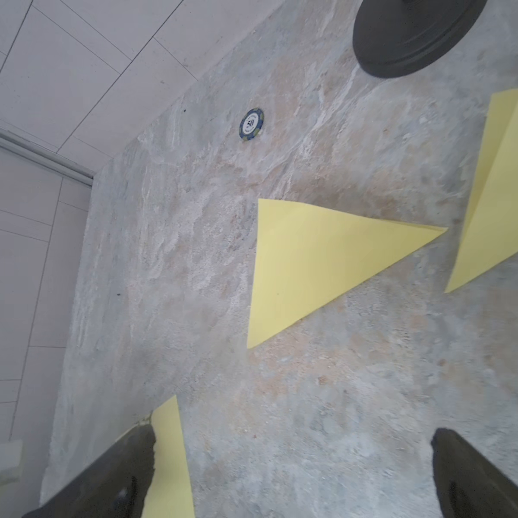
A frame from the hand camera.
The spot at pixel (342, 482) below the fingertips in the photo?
Yes.
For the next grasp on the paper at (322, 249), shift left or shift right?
Looks like right.
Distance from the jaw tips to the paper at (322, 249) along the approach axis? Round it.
It's 17 centimetres.
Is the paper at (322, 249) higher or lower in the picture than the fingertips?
The paper at (322, 249) is higher in the picture.
